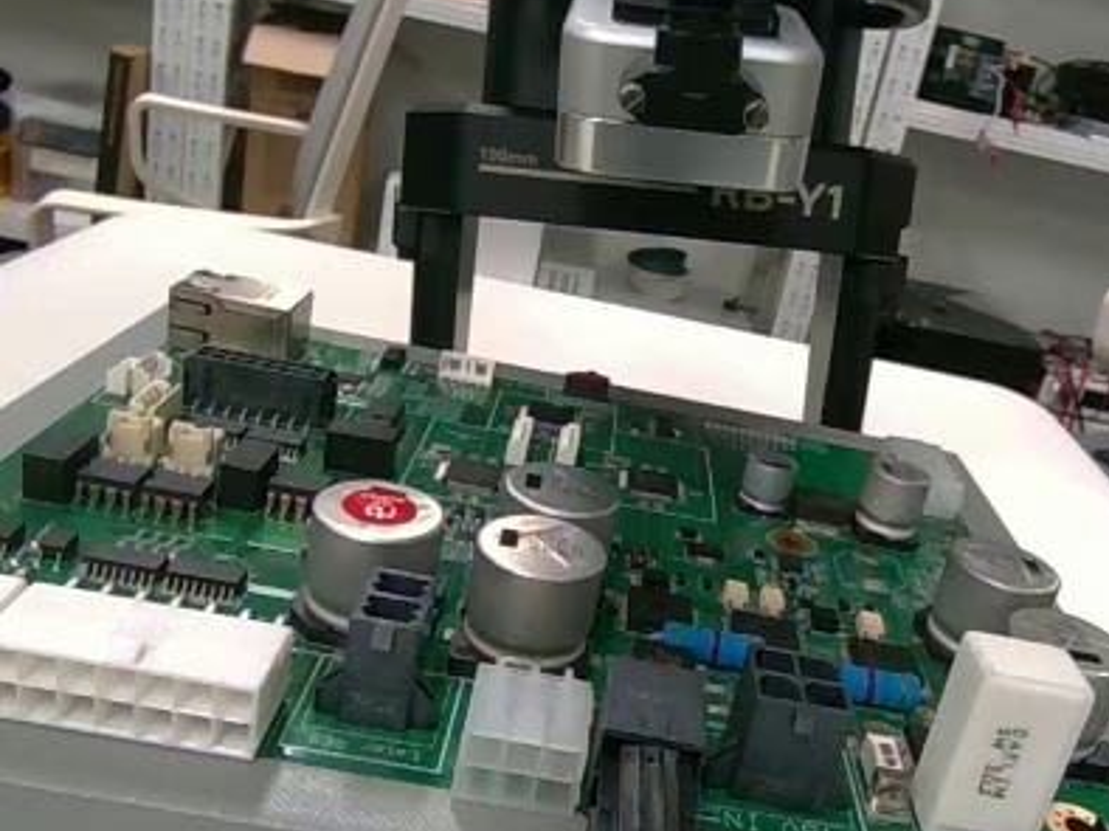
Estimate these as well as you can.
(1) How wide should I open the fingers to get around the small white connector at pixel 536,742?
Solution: About 0.014 m.
